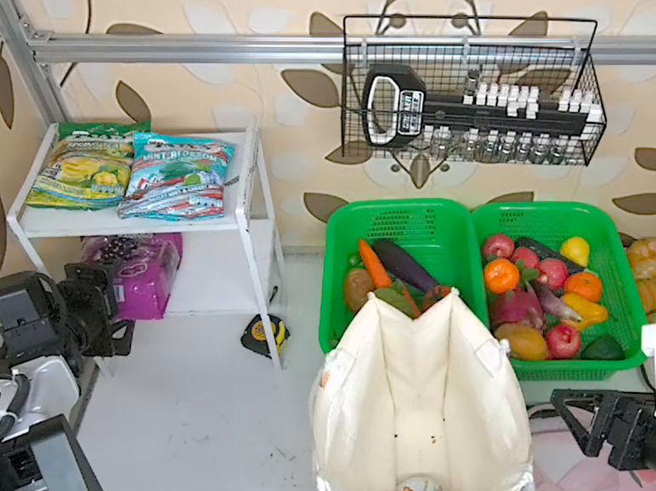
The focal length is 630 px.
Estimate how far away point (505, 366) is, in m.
0.719
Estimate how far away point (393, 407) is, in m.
0.975
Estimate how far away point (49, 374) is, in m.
0.623
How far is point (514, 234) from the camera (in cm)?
120.1
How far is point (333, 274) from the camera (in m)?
1.073
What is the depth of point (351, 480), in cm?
80.2
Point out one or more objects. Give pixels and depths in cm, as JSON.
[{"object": "purple eggplant", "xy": [396, 257], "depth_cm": 116.0}]
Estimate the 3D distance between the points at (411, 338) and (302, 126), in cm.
46.2
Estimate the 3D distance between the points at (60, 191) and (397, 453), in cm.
59.0
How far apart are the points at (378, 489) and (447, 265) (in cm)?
47.0
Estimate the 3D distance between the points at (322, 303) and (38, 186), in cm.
43.3
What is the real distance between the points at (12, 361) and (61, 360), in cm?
6.3
